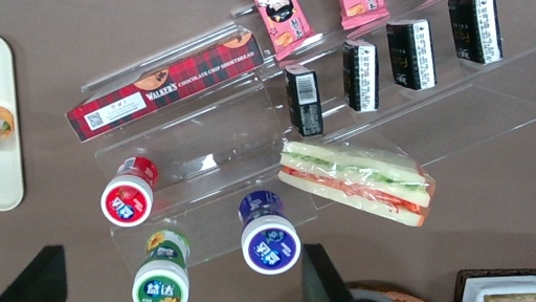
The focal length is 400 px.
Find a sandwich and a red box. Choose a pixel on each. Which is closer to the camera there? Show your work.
Sandwich: pixel (381, 182), depth ≈ 36.5 cm
Red box: pixel (97, 114), depth ≈ 47.5 cm
Depths: 36.5 < 47.5
Answer: sandwich
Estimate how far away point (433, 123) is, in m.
0.594
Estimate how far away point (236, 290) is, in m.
0.652
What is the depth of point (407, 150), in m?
0.599
